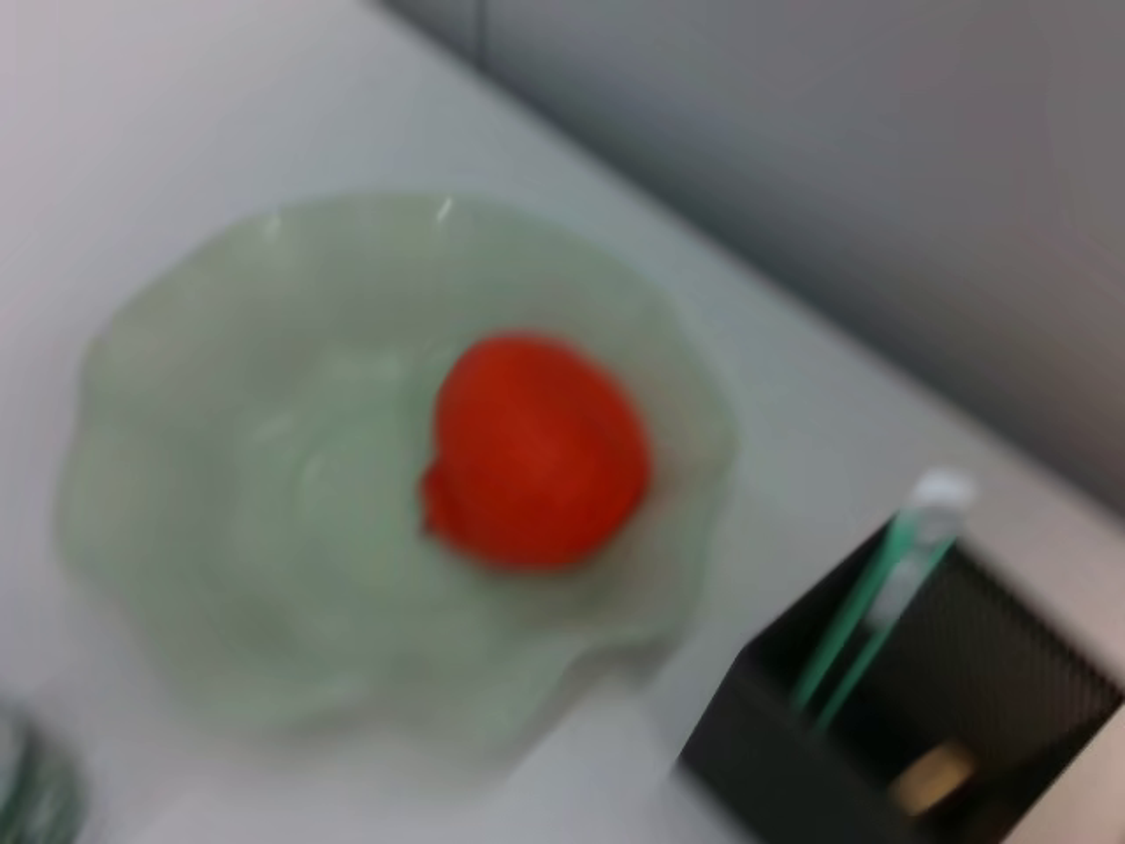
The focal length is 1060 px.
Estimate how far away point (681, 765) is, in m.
0.354
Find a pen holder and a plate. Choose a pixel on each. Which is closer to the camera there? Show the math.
Pen holder: pixel (983, 702), depth ~ 31.7 cm
Plate: pixel (194, 530), depth ~ 36.6 cm
Depths: 31.7 < 36.6
Closer to the camera: pen holder
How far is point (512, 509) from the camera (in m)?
0.344
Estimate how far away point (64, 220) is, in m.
0.458
